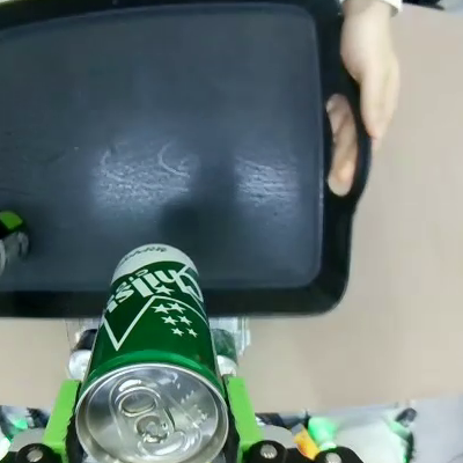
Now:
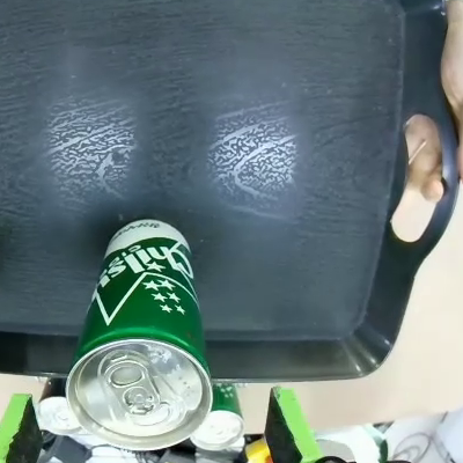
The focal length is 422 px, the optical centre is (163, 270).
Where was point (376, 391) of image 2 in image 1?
[381, 369]
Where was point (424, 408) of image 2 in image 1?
[434, 387]
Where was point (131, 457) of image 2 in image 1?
hidden
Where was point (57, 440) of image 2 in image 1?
hidden
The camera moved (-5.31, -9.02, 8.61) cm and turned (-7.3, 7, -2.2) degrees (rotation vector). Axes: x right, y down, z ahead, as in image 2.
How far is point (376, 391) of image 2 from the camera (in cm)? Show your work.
In image 1: (381, 369)
Lens distortion: too large to triangulate
Estimated depth ≈ 54.3 cm
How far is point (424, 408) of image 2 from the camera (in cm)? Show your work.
In image 1: (434, 387)
Lens distortion: too large to triangulate
Estimated depth ≈ 56.4 cm
